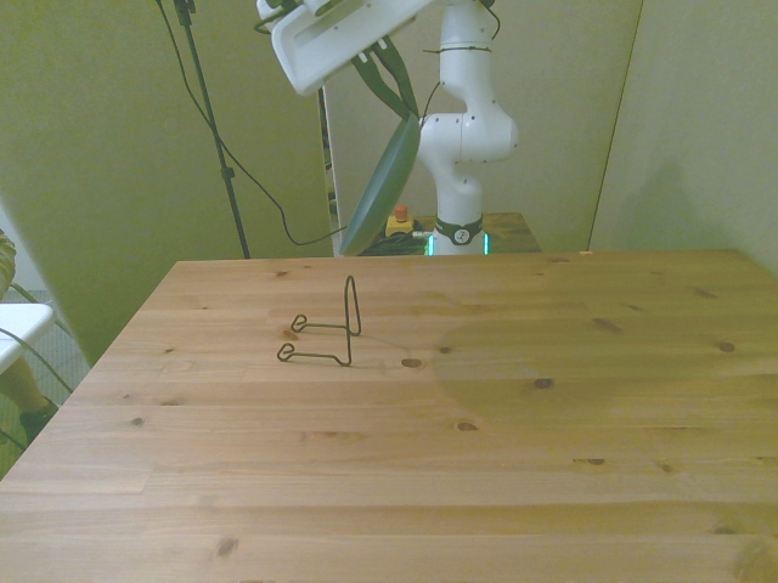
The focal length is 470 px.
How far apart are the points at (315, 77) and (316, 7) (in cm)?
7.1
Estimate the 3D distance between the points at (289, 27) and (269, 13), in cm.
2.5
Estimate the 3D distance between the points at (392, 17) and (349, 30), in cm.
5.1
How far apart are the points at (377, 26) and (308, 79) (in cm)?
9.9
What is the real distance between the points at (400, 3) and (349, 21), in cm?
6.1
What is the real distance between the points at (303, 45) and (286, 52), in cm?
2.1
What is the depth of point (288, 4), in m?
0.520
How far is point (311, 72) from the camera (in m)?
0.542
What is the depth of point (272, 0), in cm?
51.5
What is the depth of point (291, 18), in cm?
52.9
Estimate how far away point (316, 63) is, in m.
0.540
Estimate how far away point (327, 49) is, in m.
0.537
